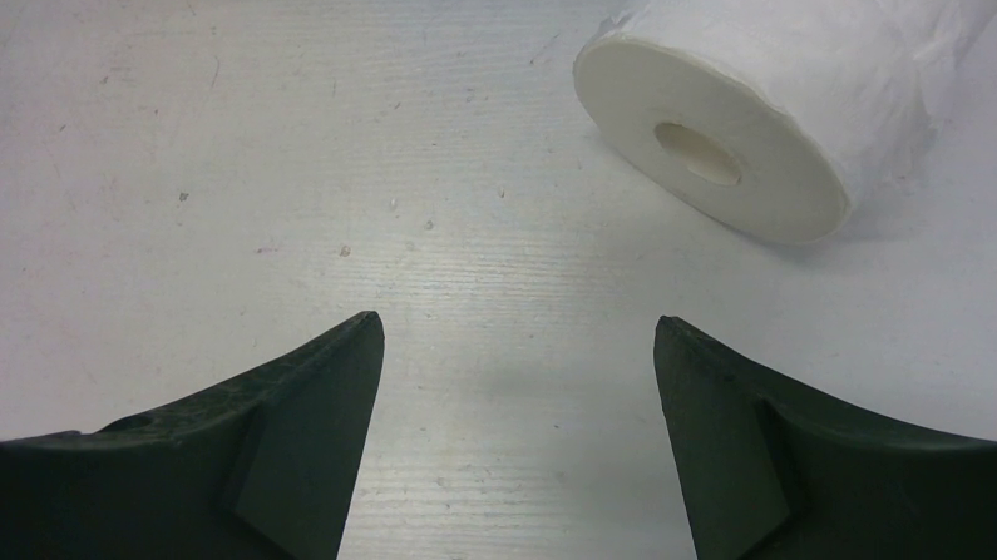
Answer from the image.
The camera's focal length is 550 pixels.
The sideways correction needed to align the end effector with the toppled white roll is 67 mm to the right.
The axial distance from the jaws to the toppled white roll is 50 mm.
